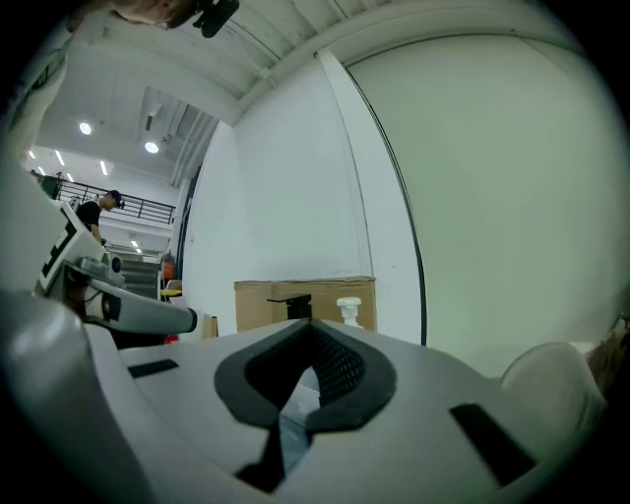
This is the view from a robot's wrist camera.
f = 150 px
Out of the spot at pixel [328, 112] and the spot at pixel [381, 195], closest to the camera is the spot at pixel [381, 195].
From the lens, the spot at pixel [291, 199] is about 53 cm away.
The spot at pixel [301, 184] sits 51 cm from the camera.
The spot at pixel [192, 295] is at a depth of 126 cm.
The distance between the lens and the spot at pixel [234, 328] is 67 cm.
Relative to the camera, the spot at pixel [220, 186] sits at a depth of 110 cm.
